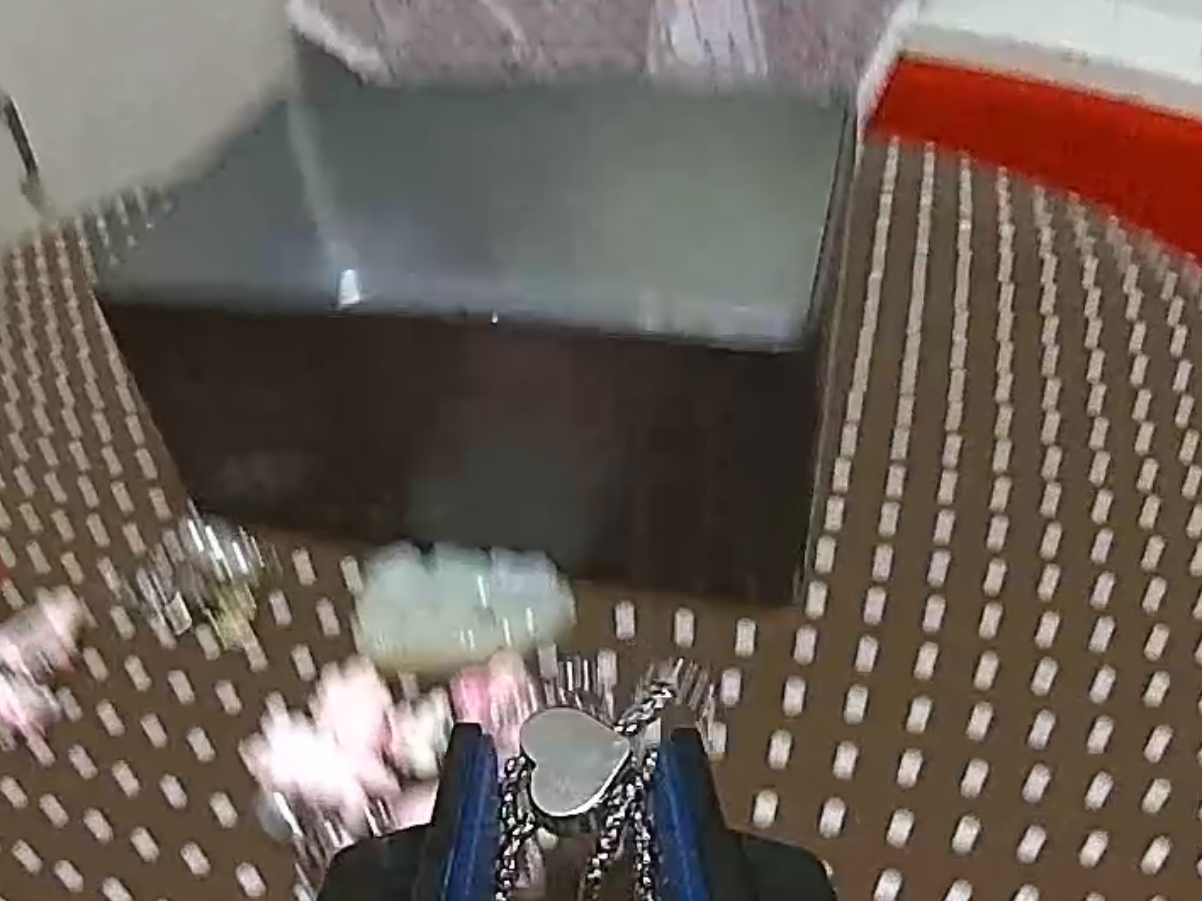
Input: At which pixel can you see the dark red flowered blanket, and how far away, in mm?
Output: No dark red flowered blanket visible
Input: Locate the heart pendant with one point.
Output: (572, 762)
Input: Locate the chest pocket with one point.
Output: Can't see any chest pocket
